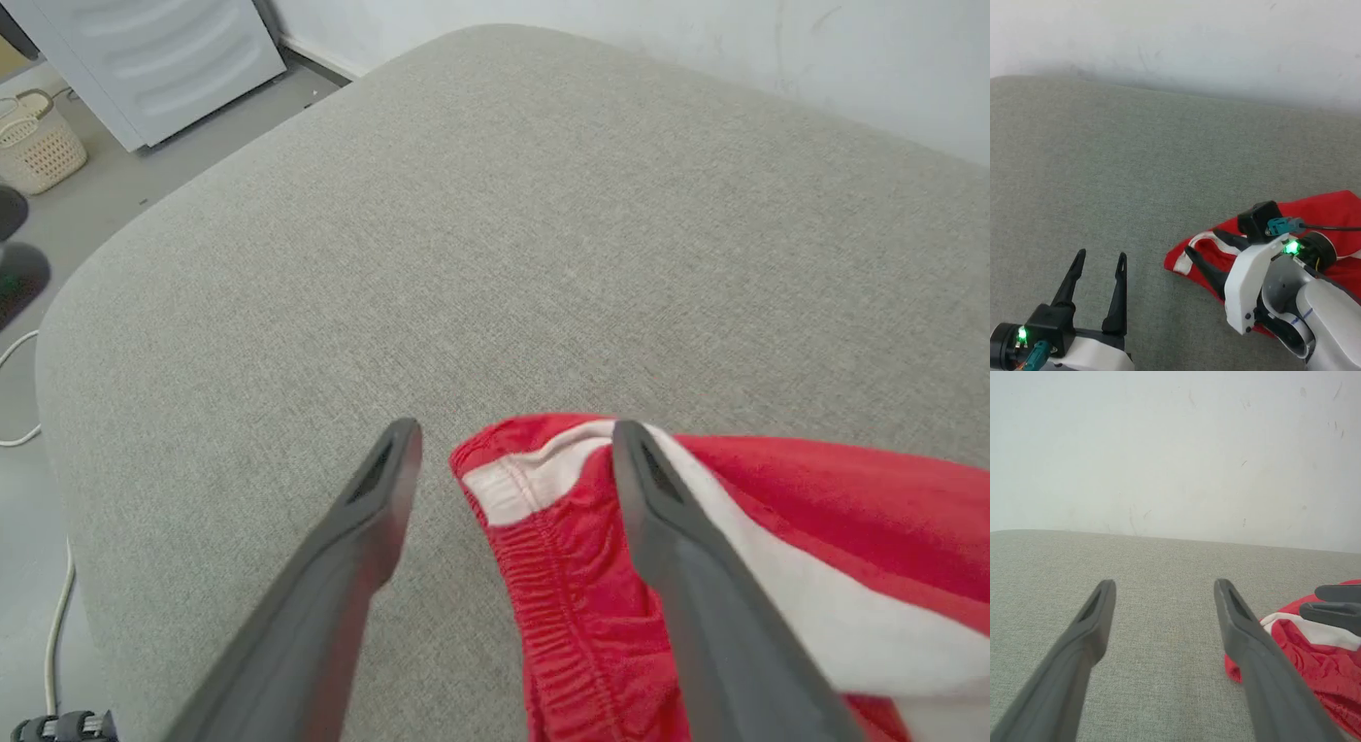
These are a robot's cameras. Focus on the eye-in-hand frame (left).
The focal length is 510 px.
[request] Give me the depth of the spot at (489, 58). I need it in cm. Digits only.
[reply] 43.1
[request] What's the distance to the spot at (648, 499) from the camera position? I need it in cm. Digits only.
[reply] 8.5
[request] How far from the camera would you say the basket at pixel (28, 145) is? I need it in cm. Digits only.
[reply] 130.7
